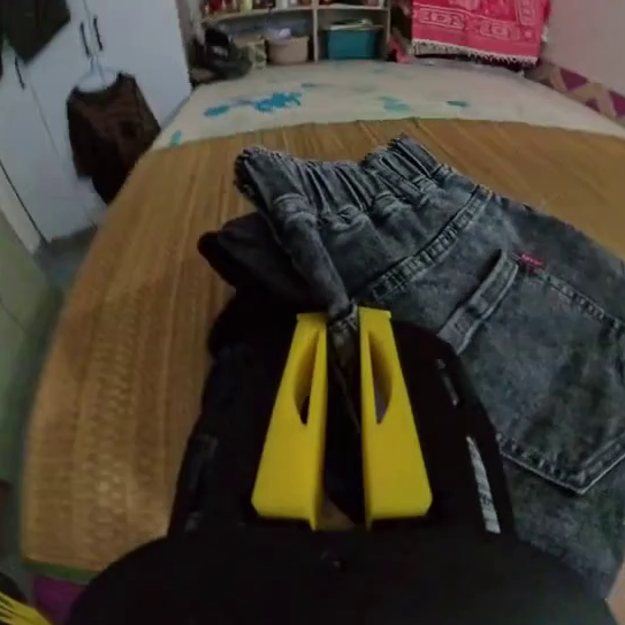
Of the surface at <89, 191> and the surface at <607, 202>, nearest the camera position is the surface at <607, 202>.
Measured from the camera, the surface at <318, 29> is 1.70 m away.
The camera is separated from the surface at <284, 37> by 1.71 m.
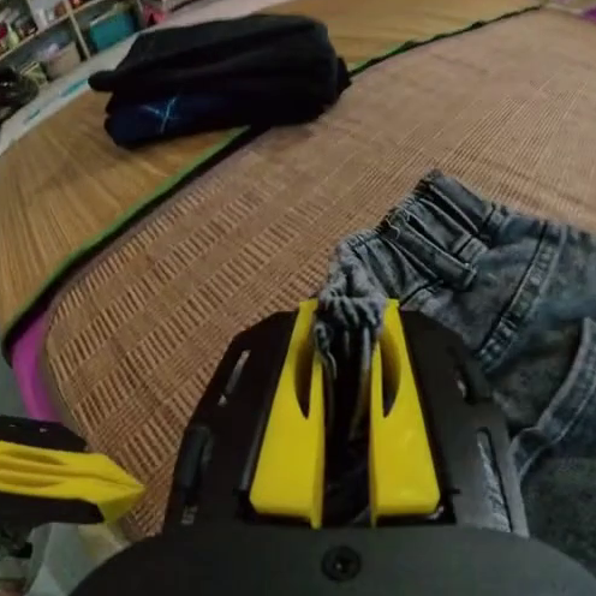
Of the surface at <69, 282> and the surface at <544, 29>, nearest the camera position is the surface at <69, 282>.
Measured from the camera, the surface at <328, 48> is 0.44 m away.
The camera is separated from the surface at <176, 401> by 0.27 m.
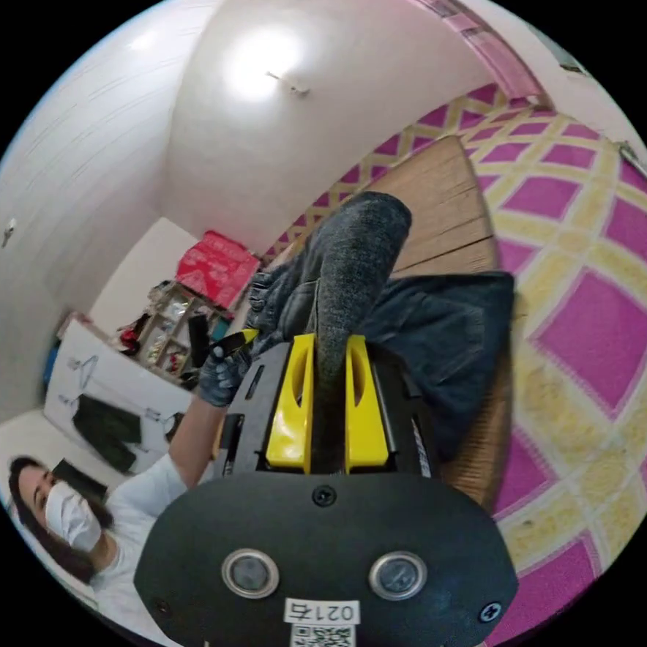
Of the surface at <157, 334> and the surface at <487, 329>, nearest the camera position is the surface at <487, 329>.
Measured from the camera, the surface at <157, 339> is 2.66 m away.
The camera is separated from the surface at <485, 377> by 0.19 m.
